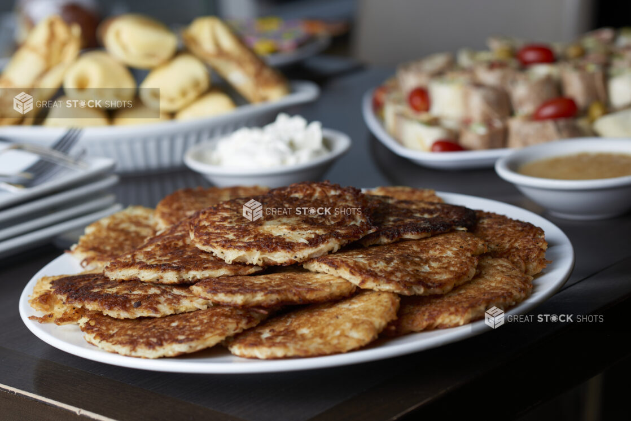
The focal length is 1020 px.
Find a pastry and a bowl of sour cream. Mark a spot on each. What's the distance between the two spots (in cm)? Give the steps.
Pastry: pixel (138, 40), depth ≈ 86.0 cm
Bowl of sour cream: pixel (268, 154), depth ≈ 78.9 cm
Gap in the image plane ≈ 15.1 cm
Depth gap = 86.0 - 78.9 = 7.1 cm
Distance = √(gap in the image plane² + depth gap²) = √(15.1² + 7.1²) = 16.7 cm
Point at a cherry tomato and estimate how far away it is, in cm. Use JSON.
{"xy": [556, 109], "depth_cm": 87.7}
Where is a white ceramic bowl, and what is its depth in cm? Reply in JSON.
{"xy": [268, 174], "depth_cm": 78.1}
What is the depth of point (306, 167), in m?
0.79
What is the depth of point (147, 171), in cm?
89.2
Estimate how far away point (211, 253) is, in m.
0.58
